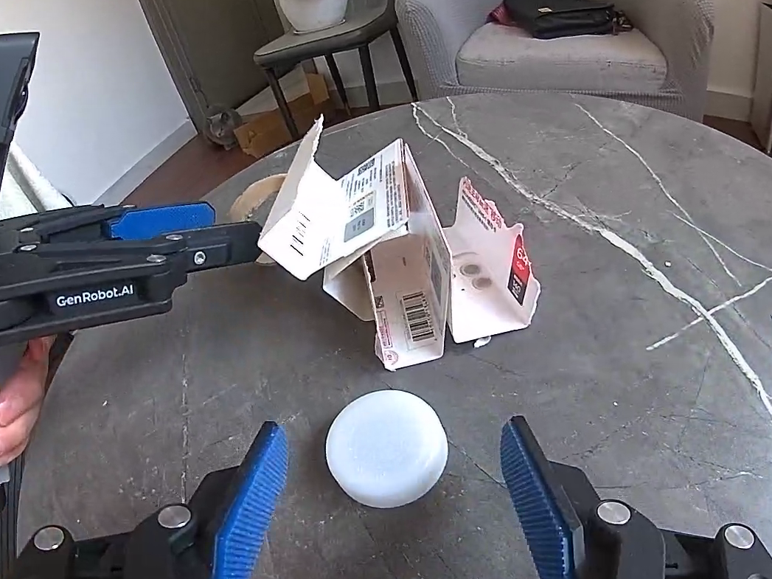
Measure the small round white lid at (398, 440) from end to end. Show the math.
Real size ~ 3.5 cm
Endpoints: (340, 484), (435, 413)
Size in the image = sqrt((435 - 340)**2 + (484 - 413)**2) = 119 px
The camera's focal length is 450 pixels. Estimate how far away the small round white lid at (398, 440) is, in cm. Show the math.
Distance from the camera = focal length * real size / size in the image = 450 * 3.5 / 119 = 13.2 cm
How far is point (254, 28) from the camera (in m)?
2.254
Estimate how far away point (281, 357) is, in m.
0.190
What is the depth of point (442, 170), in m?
0.265
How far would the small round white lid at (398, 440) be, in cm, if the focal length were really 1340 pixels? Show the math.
Distance from the camera = focal length * real size / size in the image = 1340 * 3.5 / 119 = 39.4 cm
